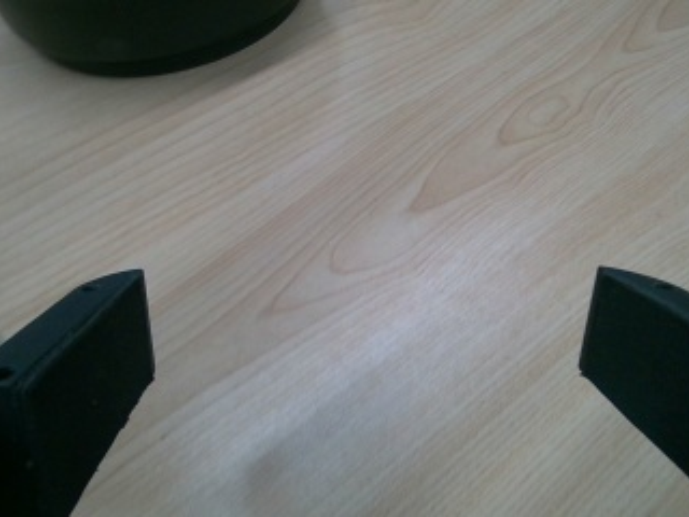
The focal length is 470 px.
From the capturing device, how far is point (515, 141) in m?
0.21

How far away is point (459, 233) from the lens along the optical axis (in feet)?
0.61

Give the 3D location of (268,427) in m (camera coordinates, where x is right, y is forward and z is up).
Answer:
(-0.024, 0.147, -0.054)

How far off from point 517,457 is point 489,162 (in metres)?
0.12

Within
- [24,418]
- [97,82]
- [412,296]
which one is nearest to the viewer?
[24,418]

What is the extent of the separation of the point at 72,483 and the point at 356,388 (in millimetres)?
99

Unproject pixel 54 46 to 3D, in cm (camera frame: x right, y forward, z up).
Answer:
(-14.6, 22.4, 10.7)

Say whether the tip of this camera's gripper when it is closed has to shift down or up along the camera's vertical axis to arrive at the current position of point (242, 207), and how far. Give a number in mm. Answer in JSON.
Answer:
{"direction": "up", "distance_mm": 29}

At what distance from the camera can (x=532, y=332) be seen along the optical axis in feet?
0.54

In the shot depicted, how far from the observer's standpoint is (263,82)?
238 millimetres

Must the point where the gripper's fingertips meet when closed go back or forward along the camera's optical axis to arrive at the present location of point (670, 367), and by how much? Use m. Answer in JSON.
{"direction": "back", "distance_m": 0.037}

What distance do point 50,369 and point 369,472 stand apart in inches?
4.14

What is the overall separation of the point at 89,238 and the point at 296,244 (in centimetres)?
8.6

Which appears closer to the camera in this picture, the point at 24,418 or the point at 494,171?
the point at 24,418

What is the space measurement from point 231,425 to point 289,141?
0.13 metres

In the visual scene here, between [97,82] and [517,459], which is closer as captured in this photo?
[517,459]

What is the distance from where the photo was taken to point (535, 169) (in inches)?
8.06

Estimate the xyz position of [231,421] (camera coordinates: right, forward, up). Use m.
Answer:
(-0.036, 0.148, -0.052)

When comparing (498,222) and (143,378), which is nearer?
(143,378)

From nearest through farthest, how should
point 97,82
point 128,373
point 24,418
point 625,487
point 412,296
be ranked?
1. point 24,418
2. point 128,373
3. point 625,487
4. point 412,296
5. point 97,82

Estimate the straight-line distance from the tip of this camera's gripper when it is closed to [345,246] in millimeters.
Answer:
71

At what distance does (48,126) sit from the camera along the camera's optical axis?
0.22m

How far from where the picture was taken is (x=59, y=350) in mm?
64

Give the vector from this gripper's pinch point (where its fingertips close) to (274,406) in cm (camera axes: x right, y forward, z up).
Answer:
(-2.5, 3.7, -4.1)

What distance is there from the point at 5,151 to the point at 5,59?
0.265ft

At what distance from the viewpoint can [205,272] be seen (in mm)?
178

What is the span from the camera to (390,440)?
5.73 inches
